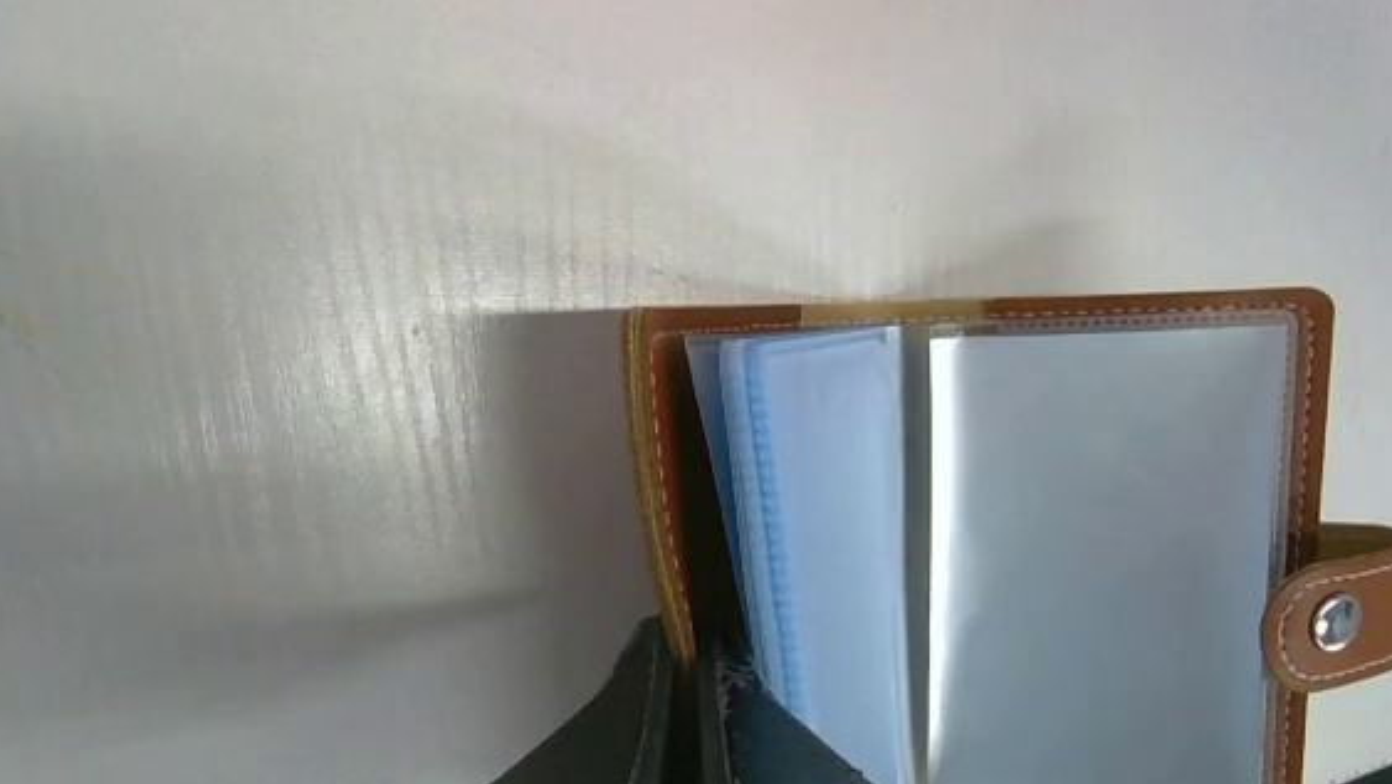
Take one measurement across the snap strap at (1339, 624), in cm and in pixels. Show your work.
Physical size: about 2.7 cm
Opposite edges: (1333, 685), (1351, 525)
Apparent size = sqrt((1351 - 1333)^2 + (685 - 525)^2) = 161 px
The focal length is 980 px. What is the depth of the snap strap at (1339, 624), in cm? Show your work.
Depth = focal length * physical size / apparent size = 980 * 2.7 / 161 = 16.4 cm
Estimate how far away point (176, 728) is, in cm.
14.6
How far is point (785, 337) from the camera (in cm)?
13.2
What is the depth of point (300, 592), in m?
0.149
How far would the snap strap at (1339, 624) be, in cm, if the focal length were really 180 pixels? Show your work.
Depth = focal length * physical size / apparent size = 180 * 2.7 / 161 = 3.0 cm
